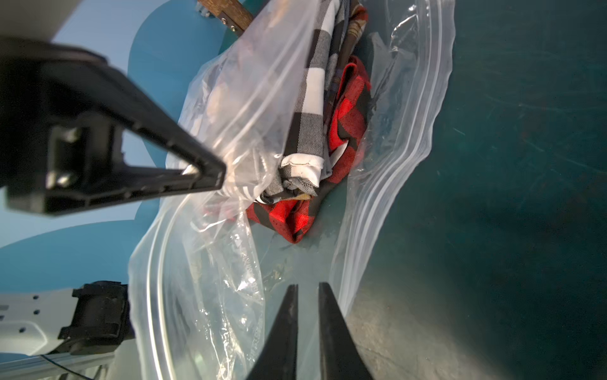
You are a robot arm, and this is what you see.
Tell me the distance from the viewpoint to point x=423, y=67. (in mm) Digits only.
185
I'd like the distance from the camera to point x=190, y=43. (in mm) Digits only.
682
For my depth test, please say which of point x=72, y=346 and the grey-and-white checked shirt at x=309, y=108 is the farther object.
point x=72, y=346
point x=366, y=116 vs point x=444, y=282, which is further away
point x=366, y=116
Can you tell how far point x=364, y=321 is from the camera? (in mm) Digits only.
163
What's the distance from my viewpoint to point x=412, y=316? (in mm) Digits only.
144
